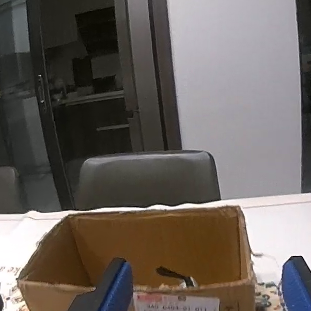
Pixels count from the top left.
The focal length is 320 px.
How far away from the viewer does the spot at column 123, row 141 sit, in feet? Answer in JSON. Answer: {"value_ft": 11.6}
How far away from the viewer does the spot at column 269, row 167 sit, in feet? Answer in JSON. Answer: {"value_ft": 4.9}
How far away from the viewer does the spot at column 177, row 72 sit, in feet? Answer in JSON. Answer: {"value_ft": 4.7}
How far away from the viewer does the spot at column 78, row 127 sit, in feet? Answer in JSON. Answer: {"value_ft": 11.9}
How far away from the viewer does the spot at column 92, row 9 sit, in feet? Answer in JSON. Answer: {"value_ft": 11.1}
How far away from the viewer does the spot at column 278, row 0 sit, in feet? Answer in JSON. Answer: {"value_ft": 4.1}
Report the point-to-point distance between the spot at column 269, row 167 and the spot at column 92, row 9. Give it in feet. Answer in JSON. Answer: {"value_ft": 9.5}
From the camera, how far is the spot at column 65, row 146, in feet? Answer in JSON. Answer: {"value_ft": 11.9}
